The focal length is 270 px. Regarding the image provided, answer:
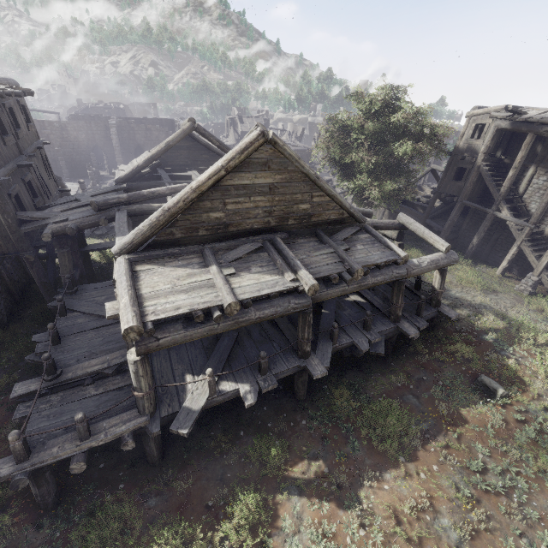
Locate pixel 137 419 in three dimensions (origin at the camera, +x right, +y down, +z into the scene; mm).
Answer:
(-3267, 3492, 6555)

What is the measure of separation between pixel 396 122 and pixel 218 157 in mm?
12432

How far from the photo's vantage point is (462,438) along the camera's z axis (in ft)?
25.9

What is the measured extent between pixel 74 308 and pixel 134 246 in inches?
197

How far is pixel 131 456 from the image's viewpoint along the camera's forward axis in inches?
303

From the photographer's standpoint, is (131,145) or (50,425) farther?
(131,145)

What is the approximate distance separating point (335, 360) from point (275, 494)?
205 inches

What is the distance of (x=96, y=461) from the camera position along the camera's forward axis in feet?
24.6

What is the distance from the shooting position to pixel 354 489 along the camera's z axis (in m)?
6.91

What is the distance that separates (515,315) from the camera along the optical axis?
12711 mm

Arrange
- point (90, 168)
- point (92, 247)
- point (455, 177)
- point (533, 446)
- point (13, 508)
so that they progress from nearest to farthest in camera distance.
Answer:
point (13, 508), point (533, 446), point (92, 247), point (455, 177), point (90, 168)

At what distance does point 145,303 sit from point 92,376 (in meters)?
3.37

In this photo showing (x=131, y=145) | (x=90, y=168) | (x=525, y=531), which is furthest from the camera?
(x=131, y=145)

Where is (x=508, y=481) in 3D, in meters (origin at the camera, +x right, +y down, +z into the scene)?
(5.83, 5.17, 6.82)

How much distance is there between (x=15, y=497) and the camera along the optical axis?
264 inches

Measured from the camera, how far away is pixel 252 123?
75.6 m

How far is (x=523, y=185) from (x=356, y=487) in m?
21.8

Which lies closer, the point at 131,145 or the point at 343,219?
the point at 343,219

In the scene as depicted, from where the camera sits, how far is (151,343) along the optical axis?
6.07 meters

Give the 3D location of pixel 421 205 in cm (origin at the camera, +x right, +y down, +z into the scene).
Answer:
(1402, -654, 2600)

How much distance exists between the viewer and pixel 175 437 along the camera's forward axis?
8.25 metres

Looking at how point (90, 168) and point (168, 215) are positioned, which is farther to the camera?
point (90, 168)

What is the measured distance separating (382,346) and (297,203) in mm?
5839
